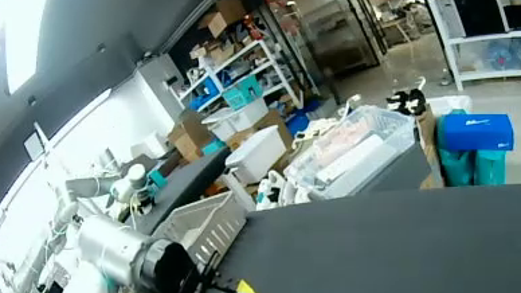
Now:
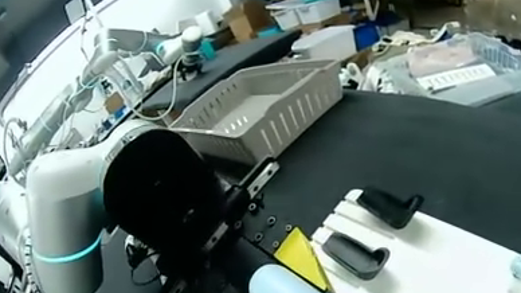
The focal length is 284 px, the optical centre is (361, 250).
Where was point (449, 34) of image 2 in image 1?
[352, 109]
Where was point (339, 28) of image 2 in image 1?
[266, 131]
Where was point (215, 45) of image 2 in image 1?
[165, 169]
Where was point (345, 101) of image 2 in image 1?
[247, 225]
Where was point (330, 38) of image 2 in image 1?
[260, 143]
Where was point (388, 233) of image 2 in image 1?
out of view
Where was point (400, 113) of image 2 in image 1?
[283, 225]
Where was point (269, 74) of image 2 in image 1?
[194, 211]
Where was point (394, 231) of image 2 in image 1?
out of view
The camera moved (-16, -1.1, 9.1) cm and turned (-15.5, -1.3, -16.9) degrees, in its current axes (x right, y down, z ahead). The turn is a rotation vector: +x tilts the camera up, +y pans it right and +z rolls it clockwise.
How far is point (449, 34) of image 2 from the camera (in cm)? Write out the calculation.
Match in image 1: (352, 109)
Lens distortion: too large to triangulate
Depth by eye: about 98.5 cm
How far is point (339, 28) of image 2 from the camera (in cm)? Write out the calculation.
Match in image 1: (266, 131)
Lens distortion: too large to triangulate
Depth by eye: about 145.9 cm
